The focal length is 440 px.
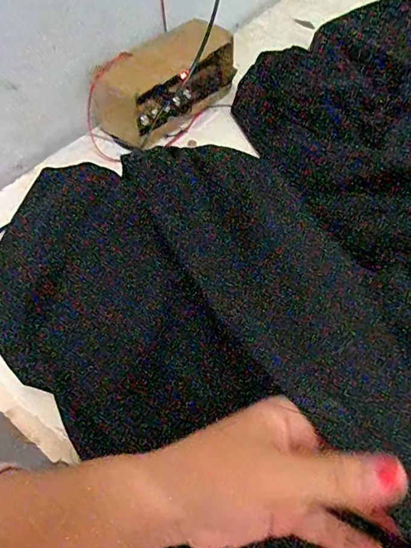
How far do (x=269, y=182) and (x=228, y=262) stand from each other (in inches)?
3.43

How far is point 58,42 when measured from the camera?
17.73 inches

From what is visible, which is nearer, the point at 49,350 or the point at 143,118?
the point at 49,350

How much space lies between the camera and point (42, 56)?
445 mm

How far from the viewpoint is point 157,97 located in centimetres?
51.2

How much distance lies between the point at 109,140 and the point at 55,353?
27.9 cm

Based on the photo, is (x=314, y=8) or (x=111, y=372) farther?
(x=314, y=8)

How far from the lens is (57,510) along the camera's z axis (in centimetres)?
24.1

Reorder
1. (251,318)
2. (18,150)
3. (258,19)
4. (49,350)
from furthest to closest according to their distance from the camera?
(258,19) → (18,150) → (251,318) → (49,350)

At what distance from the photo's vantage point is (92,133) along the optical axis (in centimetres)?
51.2

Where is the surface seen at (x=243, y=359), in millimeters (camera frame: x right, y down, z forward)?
(35, 78, 394)

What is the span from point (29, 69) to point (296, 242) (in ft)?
1.047

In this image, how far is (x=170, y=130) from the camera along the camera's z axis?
21.33 inches

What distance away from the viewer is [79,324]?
36.8 cm

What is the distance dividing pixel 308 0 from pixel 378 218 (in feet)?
1.688

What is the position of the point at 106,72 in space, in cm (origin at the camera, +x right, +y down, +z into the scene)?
(-10.9, -22.3, 48.1)

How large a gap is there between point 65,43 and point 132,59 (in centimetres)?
7.4

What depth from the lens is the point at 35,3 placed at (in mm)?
398

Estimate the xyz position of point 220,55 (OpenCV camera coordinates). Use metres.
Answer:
(0.018, -0.270, 0.538)

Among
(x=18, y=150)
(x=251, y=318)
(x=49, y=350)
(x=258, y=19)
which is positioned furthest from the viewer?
(x=258, y=19)

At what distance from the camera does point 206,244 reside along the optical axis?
1.302 feet

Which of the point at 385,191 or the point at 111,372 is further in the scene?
the point at 385,191

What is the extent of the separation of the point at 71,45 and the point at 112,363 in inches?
13.49
